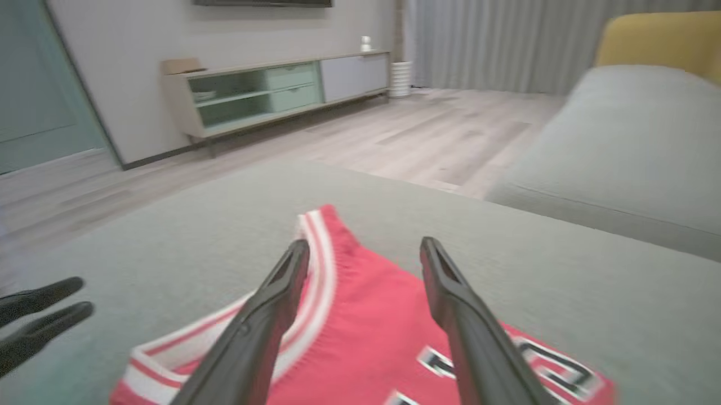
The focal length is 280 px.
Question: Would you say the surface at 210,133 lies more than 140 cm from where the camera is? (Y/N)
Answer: Y.

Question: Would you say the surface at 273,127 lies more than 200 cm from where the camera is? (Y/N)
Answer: Y.

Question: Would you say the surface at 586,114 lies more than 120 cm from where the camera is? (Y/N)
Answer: N.

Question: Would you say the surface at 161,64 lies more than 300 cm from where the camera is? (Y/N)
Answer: N.

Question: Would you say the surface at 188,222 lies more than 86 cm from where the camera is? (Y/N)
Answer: N.

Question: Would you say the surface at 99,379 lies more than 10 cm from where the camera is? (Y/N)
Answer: Y.

